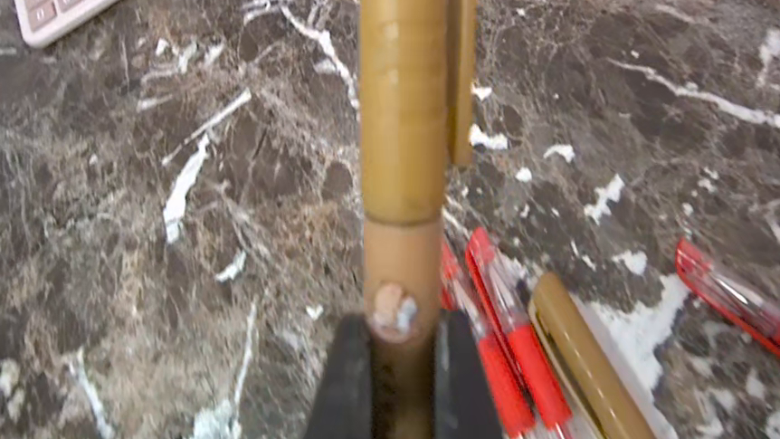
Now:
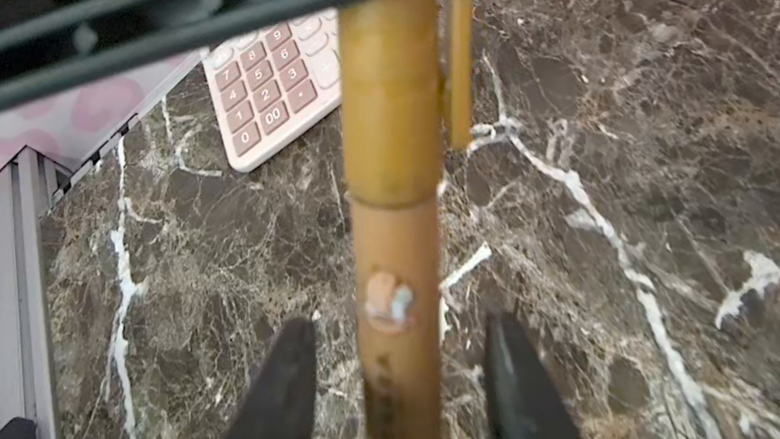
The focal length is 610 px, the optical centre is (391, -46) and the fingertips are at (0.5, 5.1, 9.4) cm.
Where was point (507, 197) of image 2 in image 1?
[270, 54]
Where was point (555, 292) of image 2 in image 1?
[296, 121]
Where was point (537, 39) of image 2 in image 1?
out of view
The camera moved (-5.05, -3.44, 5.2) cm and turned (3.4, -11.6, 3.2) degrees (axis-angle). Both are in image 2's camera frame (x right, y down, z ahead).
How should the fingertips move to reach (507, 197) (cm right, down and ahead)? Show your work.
Same point in image 1: (270, 54)
Lens distortion: small
With the camera's turn undone = (270, 54) rotated by (-3.4, 11.6, -3.2) degrees = (401, 93)
Parallax in x = 401 - 507 = -106 px
Pixels from centre = 401 - 391 = 10 px
Depth = (focal length * move right - pixels from centre * move ahead) / parallax = (610 * (-5.05) - 10 * 5.2) / (-106) = (-3080.5 - 52) / (-106) = -3132.5 / (-106) = 29.6 cm
Right of the camera ~ 5.6 cm
Down from the camera ~ 11.0 cm
Offset = (right, down, depth) - fingertips = (5.6, 11.0, 29.6) - (0.5, 5.1, 9.4) = (5.1, 5.9, 20.2) cm
Would the fingertips close on that exact spot? no
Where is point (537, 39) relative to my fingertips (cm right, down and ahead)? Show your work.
Same point in image 1: out of view, so can't triangulate
Estimated depth ~ 34.1 cm
Right of the camera ~ 8.2 cm
Down from the camera ~ 4.4 cm
Offset = (right, down, depth) - fingertips = (8.2, 4.4, 34.1) - (0.5, 5.1, 9.4) = (7.7, -0.7, 24.7) cm
Would the fingertips close on that exact spot? no
